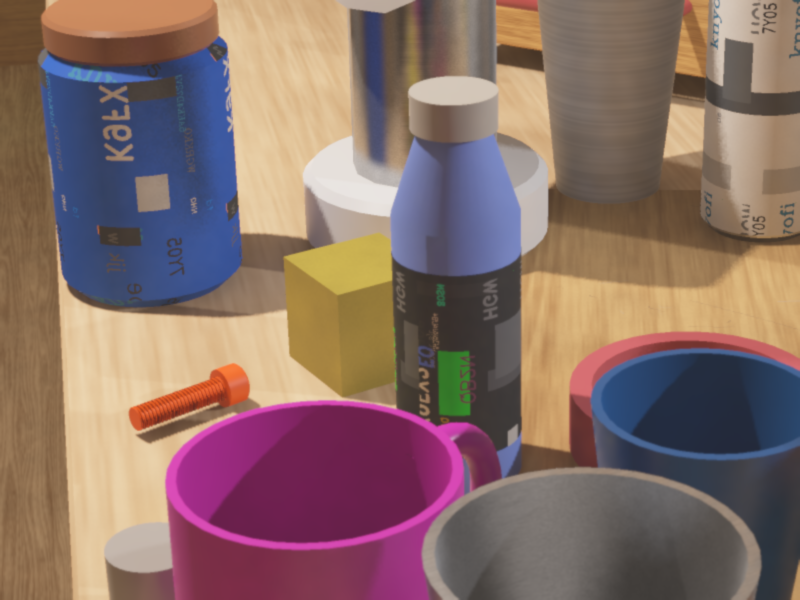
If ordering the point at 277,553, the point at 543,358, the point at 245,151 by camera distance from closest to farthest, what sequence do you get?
1. the point at 277,553
2. the point at 543,358
3. the point at 245,151

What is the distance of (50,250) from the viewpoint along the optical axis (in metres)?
2.807

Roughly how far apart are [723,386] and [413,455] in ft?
0.320

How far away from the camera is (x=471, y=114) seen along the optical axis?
0.633 m

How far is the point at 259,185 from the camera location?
97.0cm

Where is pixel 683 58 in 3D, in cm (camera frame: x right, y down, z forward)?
(15.5, -13.2, 105.5)

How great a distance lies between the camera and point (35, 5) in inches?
140.67

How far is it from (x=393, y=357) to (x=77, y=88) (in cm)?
17.4

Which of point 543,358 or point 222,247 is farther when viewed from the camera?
point 222,247

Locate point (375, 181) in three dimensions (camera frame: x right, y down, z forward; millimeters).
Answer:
(-11, -53, 864)

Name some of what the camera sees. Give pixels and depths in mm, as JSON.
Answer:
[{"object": "mug", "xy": [315, 499], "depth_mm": 589}, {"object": "bolt", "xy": [194, 397], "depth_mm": 741}]

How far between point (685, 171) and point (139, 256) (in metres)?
0.297

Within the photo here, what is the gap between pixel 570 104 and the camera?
2.985ft

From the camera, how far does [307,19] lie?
1232mm

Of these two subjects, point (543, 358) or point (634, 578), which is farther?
point (543, 358)

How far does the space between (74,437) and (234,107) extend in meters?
0.381

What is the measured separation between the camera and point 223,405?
29.69 inches

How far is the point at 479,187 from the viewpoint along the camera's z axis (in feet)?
2.106
